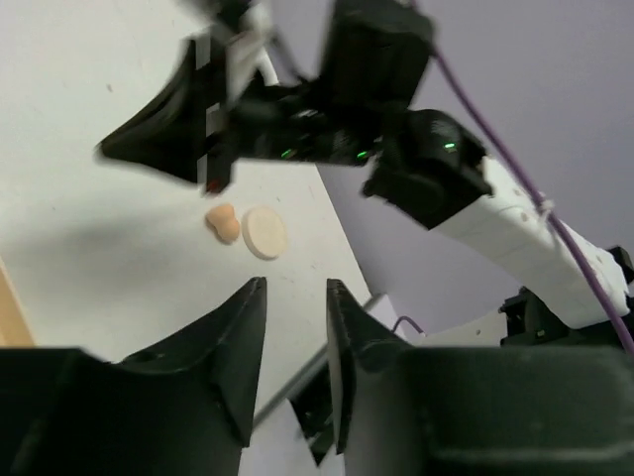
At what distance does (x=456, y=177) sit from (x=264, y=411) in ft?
1.410

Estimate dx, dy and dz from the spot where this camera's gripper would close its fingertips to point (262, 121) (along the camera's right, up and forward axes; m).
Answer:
(-0.028, 0.101, 0.124)

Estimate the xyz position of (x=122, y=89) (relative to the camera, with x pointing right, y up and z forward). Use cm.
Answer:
(-25.0, 20.2, 51.4)

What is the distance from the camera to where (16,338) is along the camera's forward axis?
12.85 inches

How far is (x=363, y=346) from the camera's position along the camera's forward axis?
0.081 m

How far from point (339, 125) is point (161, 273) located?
0.313m

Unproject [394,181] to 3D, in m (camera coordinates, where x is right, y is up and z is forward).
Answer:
(0.063, 0.044, 0.287)

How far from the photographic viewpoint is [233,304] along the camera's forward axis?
0.112 meters

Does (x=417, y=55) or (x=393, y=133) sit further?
(x=393, y=133)

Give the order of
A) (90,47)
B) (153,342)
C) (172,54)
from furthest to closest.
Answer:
1. (172,54)
2. (90,47)
3. (153,342)

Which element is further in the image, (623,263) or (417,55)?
(623,263)

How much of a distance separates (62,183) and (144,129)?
0.204m

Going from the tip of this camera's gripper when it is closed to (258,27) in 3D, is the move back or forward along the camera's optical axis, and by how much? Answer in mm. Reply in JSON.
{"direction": "forward", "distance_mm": 72}

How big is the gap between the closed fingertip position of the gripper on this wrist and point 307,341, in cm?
53.2

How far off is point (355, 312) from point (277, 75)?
823 millimetres

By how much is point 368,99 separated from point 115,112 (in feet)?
1.232

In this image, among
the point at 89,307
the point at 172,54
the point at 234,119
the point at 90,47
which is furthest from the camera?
the point at 172,54

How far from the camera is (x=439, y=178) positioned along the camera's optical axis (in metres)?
0.286

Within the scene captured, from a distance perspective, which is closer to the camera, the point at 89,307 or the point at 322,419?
the point at 89,307

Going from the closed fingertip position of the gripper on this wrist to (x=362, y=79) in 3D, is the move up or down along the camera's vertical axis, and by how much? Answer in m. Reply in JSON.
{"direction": "up", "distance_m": 0.125}

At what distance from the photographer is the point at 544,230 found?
314 millimetres

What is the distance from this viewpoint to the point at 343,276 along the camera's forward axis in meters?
0.807

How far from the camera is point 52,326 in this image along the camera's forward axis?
381mm

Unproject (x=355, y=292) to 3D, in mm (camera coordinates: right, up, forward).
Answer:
(95, -104, 811)

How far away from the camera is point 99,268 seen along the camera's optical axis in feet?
1.413

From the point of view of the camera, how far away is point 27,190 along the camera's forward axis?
0.396 metres

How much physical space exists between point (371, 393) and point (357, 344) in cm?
3.8
